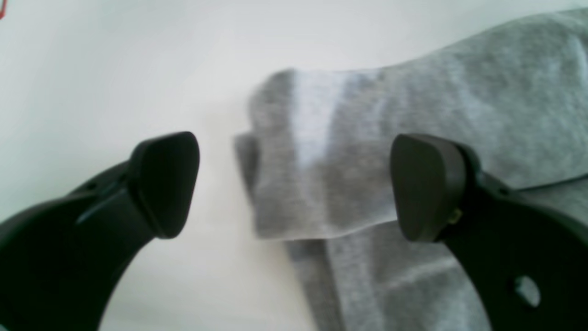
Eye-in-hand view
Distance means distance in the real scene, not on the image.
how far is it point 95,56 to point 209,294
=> 169 millimetres.
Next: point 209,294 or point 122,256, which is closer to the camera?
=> Point 122,256.
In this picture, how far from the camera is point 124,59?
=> 157 millimetres.
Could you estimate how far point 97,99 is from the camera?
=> 160 millimetres.
